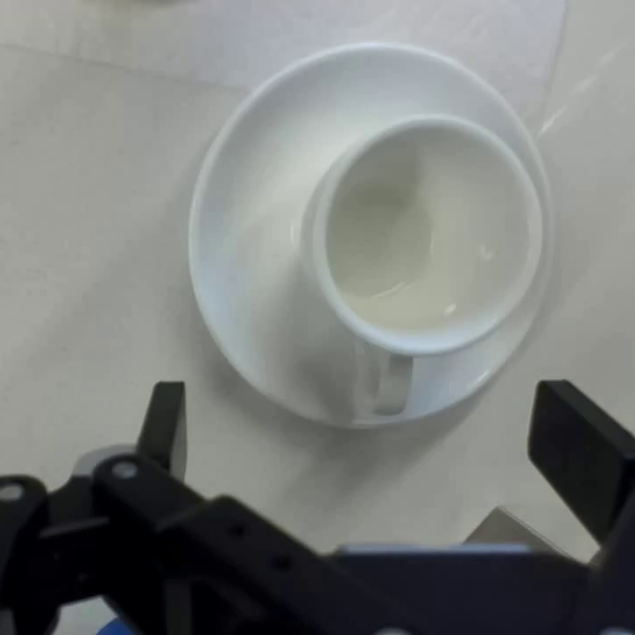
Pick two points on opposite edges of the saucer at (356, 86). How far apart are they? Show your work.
Physical size ≈ 12.1 cm
Edges: (371, 44), (371, 426)
Size in the image = 426 - 44 = 382 px
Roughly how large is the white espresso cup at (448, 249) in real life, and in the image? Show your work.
Physical size ≈ 6.3 cm
Edges: (321, 294), (541, 218)
Size in the image = √((541 - 321)² + (294 - 218)²) = 233 px
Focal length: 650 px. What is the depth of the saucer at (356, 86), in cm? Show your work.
Distance from the camera = focal length · physical size / size in the image = 650 · 12.1 / 382 = 20.6 cm
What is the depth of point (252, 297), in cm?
20.7
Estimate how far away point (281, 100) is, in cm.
19.7
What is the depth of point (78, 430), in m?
0.217
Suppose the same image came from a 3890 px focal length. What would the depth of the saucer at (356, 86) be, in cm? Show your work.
Distance from the camera = focal length · physical size / size in the image = 3890 · 12.1 / 382 = 123.2 cm
